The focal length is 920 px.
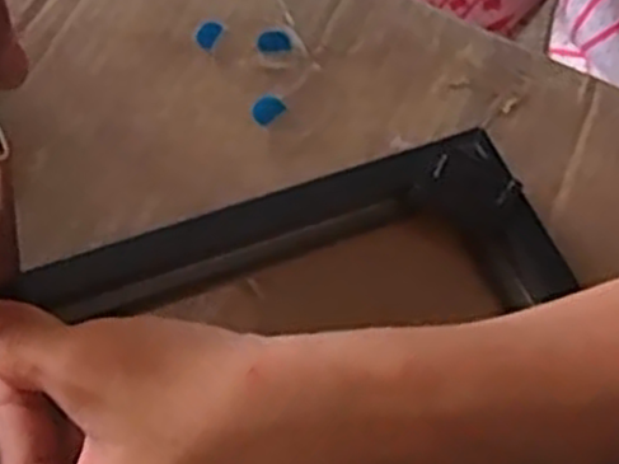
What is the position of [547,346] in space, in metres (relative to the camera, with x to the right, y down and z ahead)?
(0.050, 0.024, 0.217)

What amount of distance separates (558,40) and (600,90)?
0.210 meters

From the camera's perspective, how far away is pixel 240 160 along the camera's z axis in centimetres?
31.5

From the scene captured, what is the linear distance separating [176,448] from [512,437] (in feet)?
0.237

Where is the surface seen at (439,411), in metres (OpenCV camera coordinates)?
(0.026, 0.037, 0.206)

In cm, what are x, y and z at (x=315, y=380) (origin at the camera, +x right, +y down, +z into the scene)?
(0.1, 3.2, 20.4)

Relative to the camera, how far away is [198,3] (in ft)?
1.097

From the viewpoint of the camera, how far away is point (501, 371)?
208mm

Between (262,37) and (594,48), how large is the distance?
0.228m

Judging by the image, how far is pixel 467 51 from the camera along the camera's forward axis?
0.351 meters

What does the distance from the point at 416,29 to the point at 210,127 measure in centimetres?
8.9

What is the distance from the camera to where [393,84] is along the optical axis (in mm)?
340

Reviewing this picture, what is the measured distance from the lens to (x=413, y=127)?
0.335m

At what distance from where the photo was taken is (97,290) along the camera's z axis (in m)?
0.274

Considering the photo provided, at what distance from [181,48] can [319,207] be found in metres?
0.080

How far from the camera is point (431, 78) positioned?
1.128 feet

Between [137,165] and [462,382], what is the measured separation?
14.2 cm

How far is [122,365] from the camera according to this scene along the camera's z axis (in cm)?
20.8
